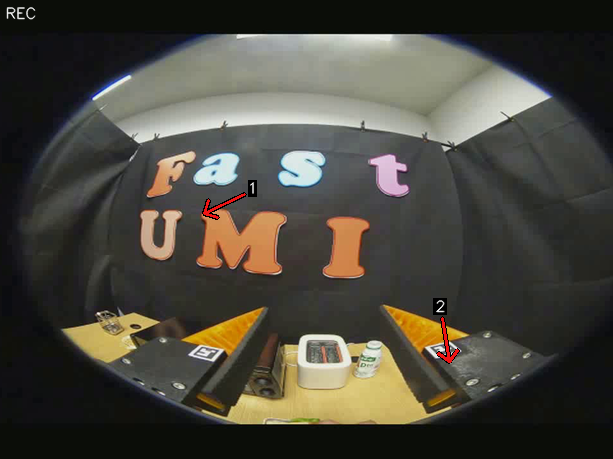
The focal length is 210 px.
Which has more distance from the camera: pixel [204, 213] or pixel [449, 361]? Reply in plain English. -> As for pixel [449, 361] and pixel [204, 213], the farther away is pixel [204, 213].
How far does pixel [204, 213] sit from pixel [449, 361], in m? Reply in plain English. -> The actual distance between pixel [449, 361] and pixel [204, 213] is close to 0.959m.
